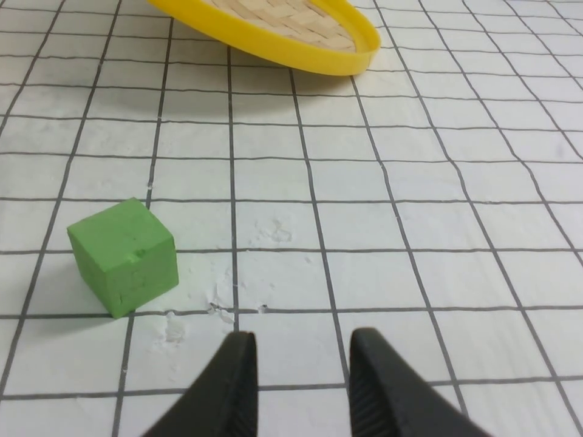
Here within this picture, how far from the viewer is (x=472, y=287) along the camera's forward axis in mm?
282

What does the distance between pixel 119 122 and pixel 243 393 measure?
30.3 cm

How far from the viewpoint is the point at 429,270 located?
288 mm

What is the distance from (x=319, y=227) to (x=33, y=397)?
161mm

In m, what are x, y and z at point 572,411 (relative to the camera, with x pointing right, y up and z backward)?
(0.119, -0.082, -0.236)

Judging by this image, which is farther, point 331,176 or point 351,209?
point 331,176

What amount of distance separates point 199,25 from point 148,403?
23.3cm

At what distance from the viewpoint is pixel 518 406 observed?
0.771 feet

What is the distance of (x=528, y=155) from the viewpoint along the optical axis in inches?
14.60

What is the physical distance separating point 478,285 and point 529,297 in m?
0.025

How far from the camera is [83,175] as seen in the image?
1.051ft

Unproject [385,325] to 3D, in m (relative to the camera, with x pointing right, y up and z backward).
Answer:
(0.044, -0.051, -0.259)

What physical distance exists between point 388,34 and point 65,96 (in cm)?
27.6

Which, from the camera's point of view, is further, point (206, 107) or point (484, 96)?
point (484, 96)

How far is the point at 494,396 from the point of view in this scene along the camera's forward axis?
23.8 centimetres

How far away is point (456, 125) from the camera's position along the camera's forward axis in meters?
0.392

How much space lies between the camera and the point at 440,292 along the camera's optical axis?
277mm

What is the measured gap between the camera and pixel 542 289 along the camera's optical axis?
11.23 inches

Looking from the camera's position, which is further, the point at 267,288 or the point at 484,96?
the point at 484,96

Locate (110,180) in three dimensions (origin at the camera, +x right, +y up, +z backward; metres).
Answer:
(-0.105, 0.022, -0.319)

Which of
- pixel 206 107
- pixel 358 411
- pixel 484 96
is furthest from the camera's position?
pixel 484 96

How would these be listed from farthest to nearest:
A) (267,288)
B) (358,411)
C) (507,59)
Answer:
(507,59) → (267,288) → (358,411)

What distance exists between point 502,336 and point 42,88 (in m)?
0.332
